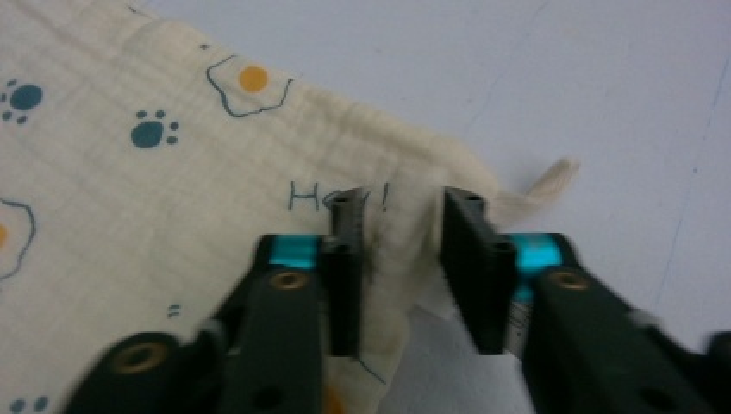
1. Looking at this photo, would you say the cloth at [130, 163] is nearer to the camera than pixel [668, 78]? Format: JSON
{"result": true}
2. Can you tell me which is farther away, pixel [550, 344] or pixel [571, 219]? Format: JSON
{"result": "pixel [571, 219]"}
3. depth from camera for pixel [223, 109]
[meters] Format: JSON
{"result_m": 0.127}
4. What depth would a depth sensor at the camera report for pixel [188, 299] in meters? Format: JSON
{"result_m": 0.089}
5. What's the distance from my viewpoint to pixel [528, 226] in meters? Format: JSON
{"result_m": 0.100}
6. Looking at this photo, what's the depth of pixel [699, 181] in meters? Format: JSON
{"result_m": 0.124}
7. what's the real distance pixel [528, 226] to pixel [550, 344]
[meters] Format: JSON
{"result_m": 0.045}
